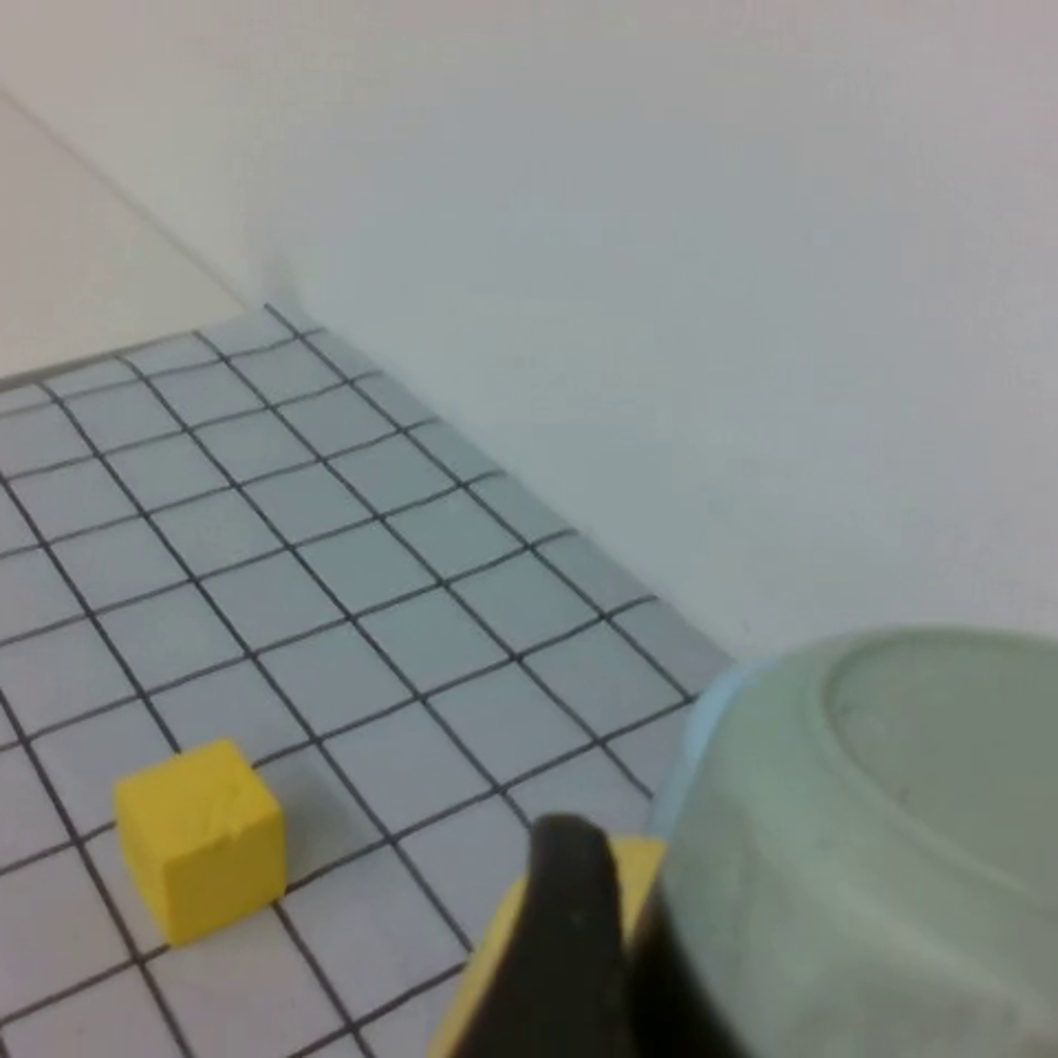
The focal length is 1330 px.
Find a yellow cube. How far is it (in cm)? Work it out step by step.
Pixel: (199, 816)
Opposite edges: (168, 762), (240, 916)
Size in pixels = √((240 - 168)² + (916 - 762)²) = 170 px
Actual size ≈ 4.7 cm
Depth = focal length × actual size / size in pixels = 1330 × 4.7 / 170 = 36.8 cm
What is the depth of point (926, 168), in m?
0.326
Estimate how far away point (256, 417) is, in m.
0.588
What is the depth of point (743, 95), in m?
0.369
